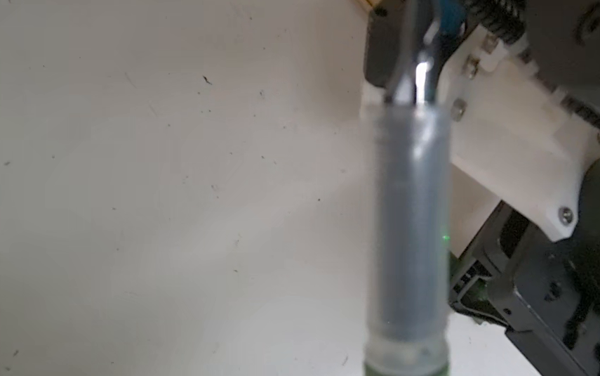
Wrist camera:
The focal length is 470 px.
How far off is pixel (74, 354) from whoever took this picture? Estimated at 197mm.
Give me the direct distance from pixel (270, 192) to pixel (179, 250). Around 48mm, point to point.
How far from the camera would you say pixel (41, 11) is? Looks like 244mm.
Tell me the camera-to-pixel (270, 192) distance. Looks like 238mm.
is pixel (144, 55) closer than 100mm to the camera nope
